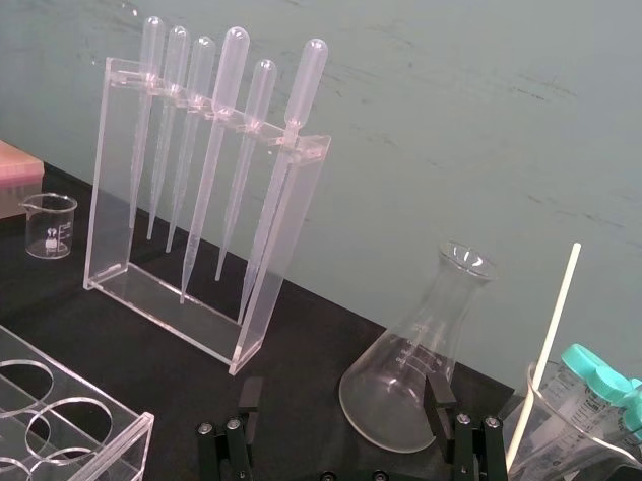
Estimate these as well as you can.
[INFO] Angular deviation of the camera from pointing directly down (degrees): 67
